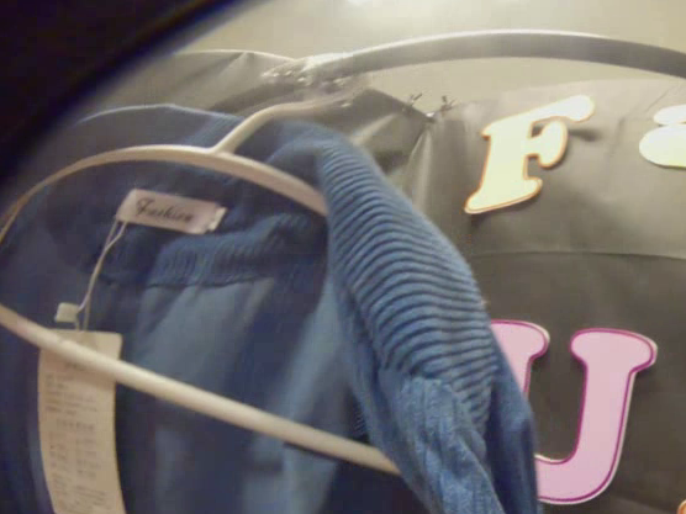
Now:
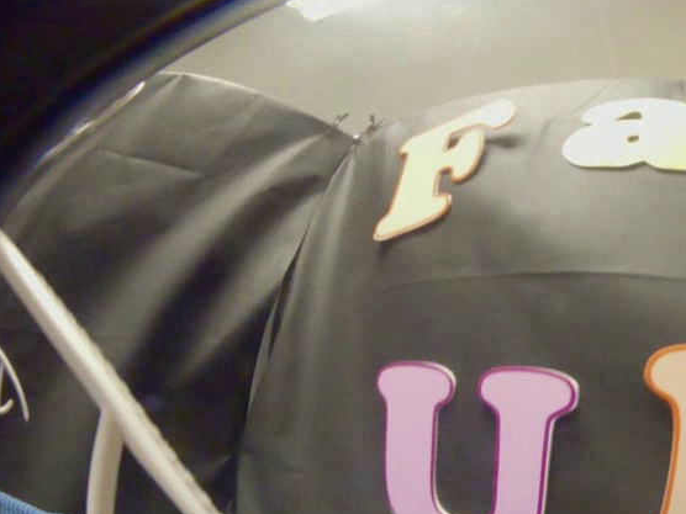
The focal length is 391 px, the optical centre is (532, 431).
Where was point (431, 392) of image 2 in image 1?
[526, 346]
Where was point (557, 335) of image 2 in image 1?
[639, 306]
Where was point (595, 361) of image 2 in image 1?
[670, 329]
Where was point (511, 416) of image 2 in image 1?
[598, 368]
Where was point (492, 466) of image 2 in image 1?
[578, 410]
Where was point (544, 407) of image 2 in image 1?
[627, 362]
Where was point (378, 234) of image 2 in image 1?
[469, 208]
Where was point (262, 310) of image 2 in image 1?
hidden
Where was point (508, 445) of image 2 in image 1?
[594, 392]
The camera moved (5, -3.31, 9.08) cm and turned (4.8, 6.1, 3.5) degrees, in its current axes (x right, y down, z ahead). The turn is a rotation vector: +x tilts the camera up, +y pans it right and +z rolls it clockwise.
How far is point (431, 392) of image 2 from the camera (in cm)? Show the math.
In image 1: (526, 346)
Lens distortion: too large to triangulate
Depth by eye: about 47.1 cm
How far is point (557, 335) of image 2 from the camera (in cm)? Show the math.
In image 1: (639, 306)
Lens distortion: too large to triangulate
Depth by eye: about 40.2 cm
